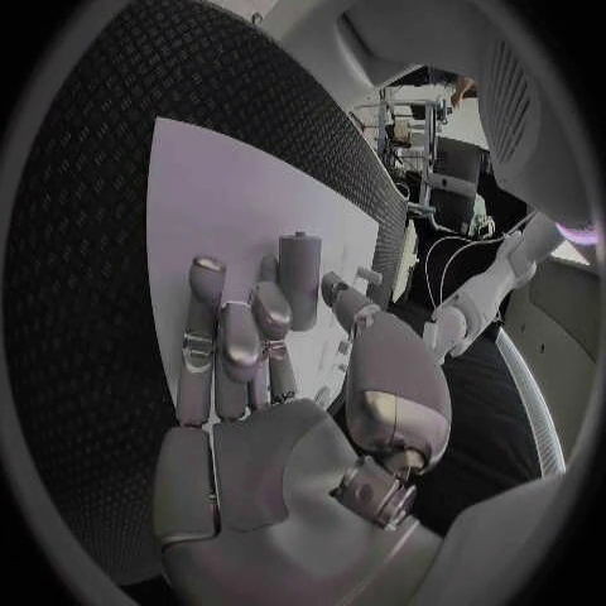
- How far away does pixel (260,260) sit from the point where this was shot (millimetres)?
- 136 mm
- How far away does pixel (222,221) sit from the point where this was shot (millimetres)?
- 103 mm
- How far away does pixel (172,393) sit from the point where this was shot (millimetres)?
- 100 mm
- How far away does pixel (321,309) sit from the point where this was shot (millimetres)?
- 226 mm
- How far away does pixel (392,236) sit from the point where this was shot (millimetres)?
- 462 mm
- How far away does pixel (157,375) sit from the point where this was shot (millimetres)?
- 92 mm
